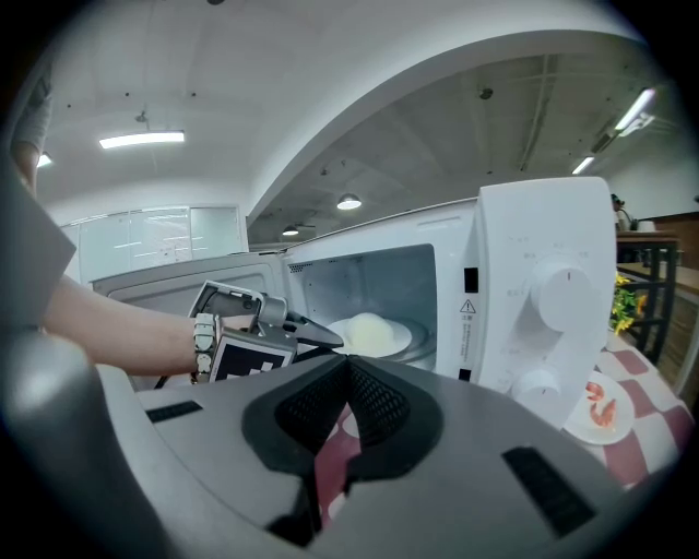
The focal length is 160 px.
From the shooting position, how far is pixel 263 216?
4197 millimetres

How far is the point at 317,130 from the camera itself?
3.860 feet

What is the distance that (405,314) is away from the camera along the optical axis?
454 millimetres

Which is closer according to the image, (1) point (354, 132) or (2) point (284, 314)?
(2) point (284, 314)

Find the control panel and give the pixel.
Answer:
(544, 294)

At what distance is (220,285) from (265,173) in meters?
2.67

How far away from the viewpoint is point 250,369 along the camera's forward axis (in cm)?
9.6

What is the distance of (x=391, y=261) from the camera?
452 mm

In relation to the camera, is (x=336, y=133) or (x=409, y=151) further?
(x=409, y=151)

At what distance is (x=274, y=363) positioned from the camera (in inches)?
4.17

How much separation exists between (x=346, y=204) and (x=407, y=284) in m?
3.09

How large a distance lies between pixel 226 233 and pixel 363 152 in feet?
9.75

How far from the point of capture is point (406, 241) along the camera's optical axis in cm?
16.0

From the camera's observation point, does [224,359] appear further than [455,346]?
No

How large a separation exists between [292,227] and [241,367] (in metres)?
5.15

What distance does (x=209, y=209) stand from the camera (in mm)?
2257

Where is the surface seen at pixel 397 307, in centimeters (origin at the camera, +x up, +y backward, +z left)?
(-8.4, -47.0, -13.3)

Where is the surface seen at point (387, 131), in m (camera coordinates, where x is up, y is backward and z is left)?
(2.466, -2.193, -0.598)
